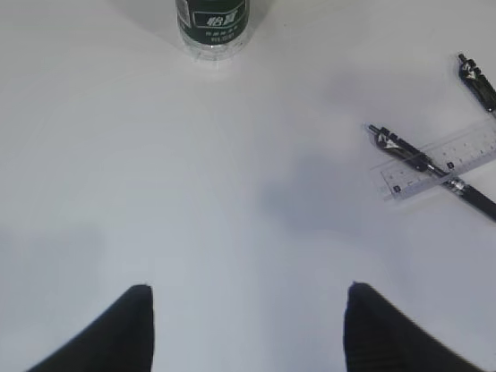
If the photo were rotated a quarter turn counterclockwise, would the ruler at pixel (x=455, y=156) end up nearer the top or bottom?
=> top
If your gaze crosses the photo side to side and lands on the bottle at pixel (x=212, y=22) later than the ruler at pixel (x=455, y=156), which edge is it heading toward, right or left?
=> left
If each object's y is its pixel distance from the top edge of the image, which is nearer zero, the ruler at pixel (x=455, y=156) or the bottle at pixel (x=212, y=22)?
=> the bottle
